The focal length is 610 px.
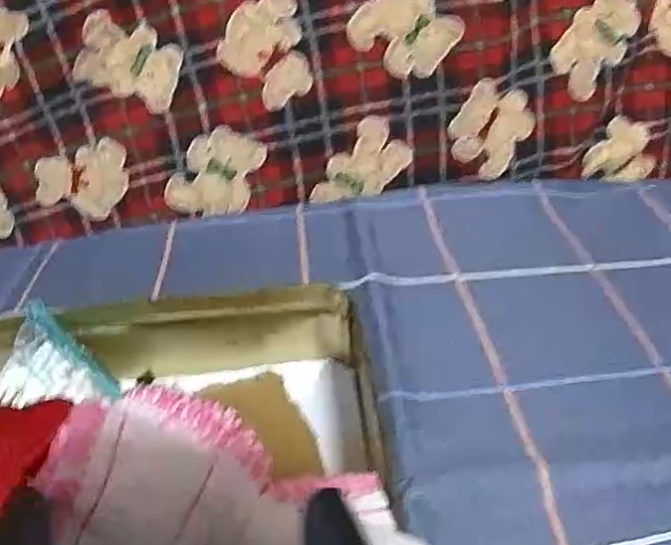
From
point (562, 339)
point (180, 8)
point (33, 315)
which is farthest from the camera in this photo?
point (180, 8)

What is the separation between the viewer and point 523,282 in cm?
34.4

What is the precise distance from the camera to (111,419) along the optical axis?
13.0cm

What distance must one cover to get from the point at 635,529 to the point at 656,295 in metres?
0.17

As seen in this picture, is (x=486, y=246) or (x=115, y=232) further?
(x=115, y=232)

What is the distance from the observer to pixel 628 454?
23.3 centimetres

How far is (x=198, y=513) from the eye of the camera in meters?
0.13

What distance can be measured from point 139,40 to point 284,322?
22.9 centimetres

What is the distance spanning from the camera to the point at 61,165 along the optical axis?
0.41 m

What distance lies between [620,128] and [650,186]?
0.164 feet

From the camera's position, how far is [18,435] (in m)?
0.15

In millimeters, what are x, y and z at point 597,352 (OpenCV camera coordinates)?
(136, 36, 290)

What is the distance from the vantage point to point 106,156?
410 millimetres

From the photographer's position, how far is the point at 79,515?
12.1 centimetres

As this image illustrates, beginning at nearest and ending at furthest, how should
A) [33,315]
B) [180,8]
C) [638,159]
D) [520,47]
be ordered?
[33,315]
[180,8]
[520,47]
[638,159]

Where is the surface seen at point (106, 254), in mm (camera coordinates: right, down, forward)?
(-154, -14, 394)

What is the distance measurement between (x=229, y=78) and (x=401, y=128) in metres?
0.12

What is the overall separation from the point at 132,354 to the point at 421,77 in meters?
0.27

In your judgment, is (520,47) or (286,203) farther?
(286,203)

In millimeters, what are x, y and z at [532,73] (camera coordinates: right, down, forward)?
(147, -142, 408)

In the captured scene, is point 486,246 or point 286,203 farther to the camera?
point 286,203

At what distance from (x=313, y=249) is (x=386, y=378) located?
5.00 inches

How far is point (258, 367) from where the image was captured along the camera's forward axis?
0.27 m
